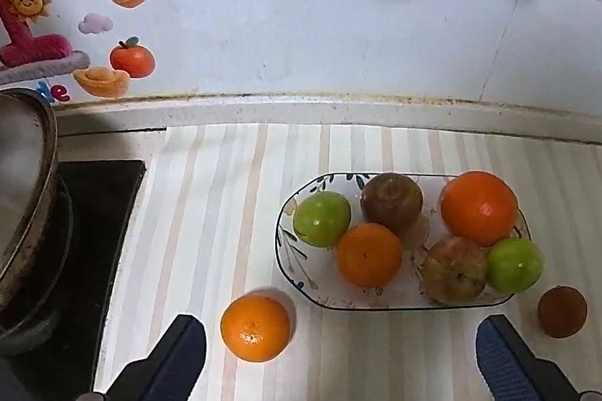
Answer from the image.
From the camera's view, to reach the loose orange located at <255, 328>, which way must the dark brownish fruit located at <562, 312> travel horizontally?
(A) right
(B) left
B
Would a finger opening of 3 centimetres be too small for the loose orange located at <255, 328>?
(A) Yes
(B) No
A
